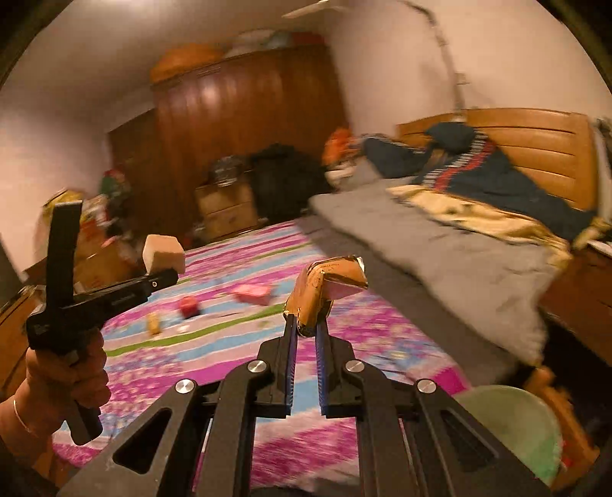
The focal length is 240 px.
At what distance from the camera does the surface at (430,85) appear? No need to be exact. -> 104 cm
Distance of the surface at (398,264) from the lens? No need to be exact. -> 69 cm
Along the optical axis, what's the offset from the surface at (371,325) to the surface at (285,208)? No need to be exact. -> 141 cm
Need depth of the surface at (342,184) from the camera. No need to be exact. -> 164 cm
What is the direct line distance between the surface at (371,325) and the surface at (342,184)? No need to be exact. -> 132 cm
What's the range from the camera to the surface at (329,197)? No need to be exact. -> 145 cm
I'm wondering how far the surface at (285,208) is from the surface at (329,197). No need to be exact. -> 58 cm
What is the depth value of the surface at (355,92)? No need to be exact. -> 190 cm
